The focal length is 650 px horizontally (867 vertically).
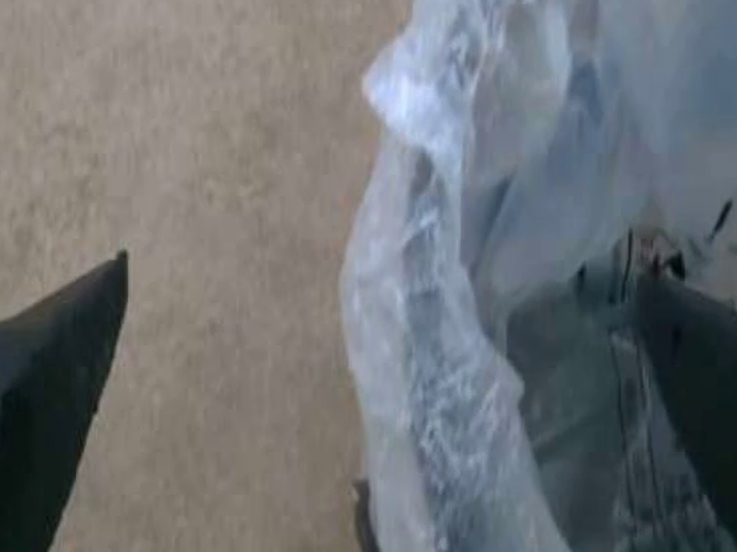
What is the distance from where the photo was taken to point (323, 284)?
41.4cm

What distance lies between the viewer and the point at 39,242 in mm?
425

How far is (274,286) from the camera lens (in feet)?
1.360

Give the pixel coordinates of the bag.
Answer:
[521, 251]

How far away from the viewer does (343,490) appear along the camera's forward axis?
0.383m

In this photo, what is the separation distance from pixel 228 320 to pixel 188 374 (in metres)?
0.035

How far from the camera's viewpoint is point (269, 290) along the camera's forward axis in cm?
41.4

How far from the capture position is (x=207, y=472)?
0.386 metres

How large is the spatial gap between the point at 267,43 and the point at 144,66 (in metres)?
0.089

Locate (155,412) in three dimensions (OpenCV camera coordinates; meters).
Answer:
(-0.132, 0.064, 0.395)

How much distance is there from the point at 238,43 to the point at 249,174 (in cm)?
7.9

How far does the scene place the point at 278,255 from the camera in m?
0.420

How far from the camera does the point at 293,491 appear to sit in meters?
0.383

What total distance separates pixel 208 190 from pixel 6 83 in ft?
0.555

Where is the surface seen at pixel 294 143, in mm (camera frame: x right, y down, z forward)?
(-50, -67, 439)
